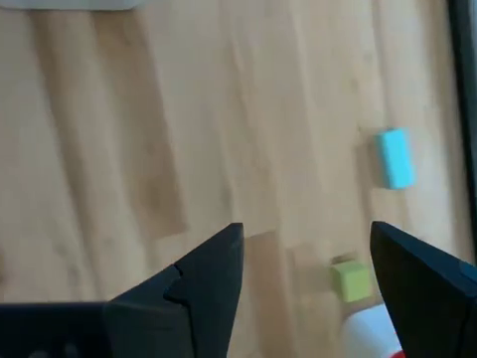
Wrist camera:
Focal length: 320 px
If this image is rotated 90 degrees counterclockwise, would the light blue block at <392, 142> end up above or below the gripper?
above
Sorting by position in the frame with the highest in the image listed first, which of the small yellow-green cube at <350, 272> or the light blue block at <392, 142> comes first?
the light blue block
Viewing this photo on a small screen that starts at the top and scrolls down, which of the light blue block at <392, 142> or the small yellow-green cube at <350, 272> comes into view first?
the light blue block
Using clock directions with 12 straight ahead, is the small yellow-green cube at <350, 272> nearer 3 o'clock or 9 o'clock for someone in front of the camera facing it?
9 o'clock
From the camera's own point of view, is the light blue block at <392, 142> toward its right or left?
right
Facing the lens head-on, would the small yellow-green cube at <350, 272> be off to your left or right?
left
